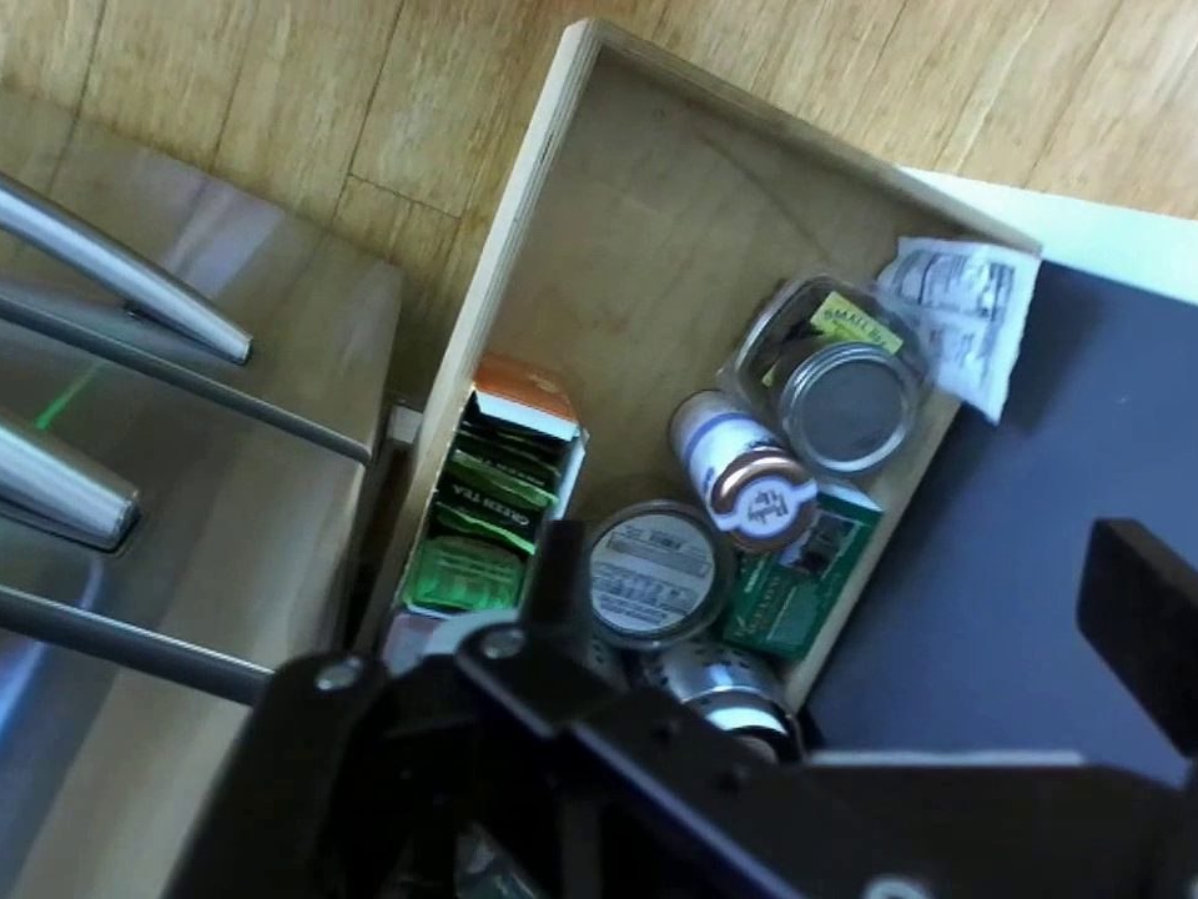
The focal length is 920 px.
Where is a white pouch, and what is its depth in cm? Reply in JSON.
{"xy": [971, 314], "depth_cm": 61.1}
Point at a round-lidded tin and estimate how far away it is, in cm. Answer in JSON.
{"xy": [657, 572], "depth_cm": 65.9}
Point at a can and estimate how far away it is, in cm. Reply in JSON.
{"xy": [741, 475], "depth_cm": 56.6}
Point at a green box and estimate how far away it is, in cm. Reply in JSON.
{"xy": [796, 587], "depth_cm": 66.7}
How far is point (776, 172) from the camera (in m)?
0.617
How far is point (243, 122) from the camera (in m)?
1.036
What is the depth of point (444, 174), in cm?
110.8
